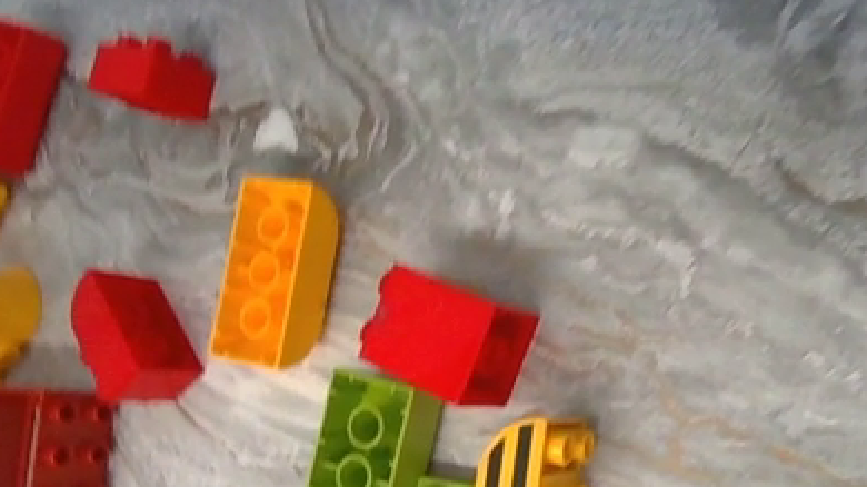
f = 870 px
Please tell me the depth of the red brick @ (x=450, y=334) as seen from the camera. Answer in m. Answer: 0.252m.
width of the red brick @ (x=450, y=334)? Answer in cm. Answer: 3.2cm.
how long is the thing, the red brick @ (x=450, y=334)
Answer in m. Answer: 0.048m.
